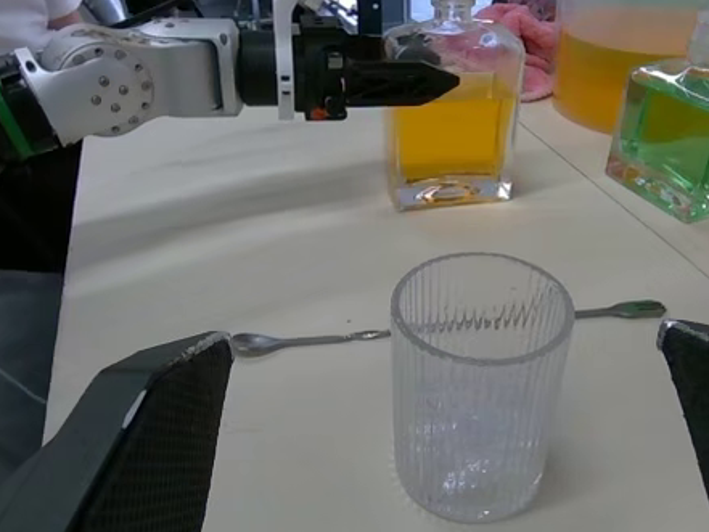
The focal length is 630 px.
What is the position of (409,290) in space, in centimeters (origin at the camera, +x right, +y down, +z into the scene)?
(2.2, 1.0, 25.1)

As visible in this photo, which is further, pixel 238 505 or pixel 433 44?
pixel 433 44

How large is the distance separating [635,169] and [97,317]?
39.2cm

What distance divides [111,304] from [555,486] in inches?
11.00

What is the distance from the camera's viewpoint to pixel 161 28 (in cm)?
40.2

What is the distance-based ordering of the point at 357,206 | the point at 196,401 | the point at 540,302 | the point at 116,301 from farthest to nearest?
the point at 357,206 → the point at 116,301 → the point at 540,302 → the point at 196,401

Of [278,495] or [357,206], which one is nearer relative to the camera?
[278,495]

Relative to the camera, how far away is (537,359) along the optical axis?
20.9 centimetres

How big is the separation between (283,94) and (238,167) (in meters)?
0.139

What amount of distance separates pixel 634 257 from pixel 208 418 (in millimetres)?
388

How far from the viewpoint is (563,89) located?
57.7cm

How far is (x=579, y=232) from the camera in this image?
1.453 feet

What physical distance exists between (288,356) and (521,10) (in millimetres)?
495

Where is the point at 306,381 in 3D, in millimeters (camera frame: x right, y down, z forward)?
(-26, 62, 334)

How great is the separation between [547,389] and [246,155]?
0.392m

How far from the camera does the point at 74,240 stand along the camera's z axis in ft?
1.500

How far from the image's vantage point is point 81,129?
15.21 inches

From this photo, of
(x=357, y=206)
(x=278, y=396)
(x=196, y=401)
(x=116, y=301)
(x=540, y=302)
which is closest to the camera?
(x=196, y=401)

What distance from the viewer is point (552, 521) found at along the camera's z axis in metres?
0.260

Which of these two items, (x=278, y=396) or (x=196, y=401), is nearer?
(x=196, y=401)

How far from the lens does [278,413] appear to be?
0.316 meters

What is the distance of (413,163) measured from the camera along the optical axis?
449mm

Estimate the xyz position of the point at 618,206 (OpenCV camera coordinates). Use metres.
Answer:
(0.200, -0.045, 0.470)
